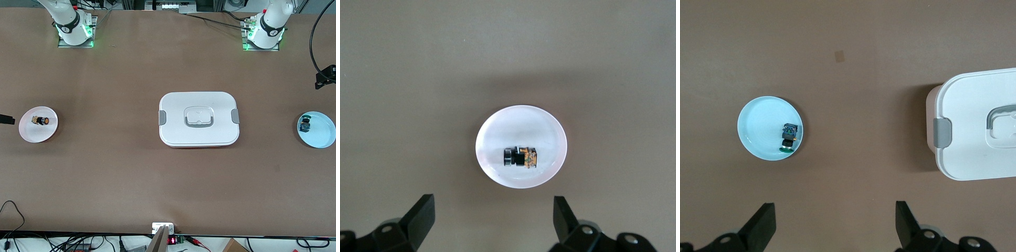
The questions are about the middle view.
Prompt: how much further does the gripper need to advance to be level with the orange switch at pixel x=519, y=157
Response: roughly 23.8 centimeters

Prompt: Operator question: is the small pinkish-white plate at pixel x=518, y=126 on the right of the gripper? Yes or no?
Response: yes

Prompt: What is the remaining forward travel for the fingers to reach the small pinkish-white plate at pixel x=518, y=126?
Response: roughly 25.5 centimeters

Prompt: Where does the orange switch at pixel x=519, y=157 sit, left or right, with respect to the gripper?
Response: right

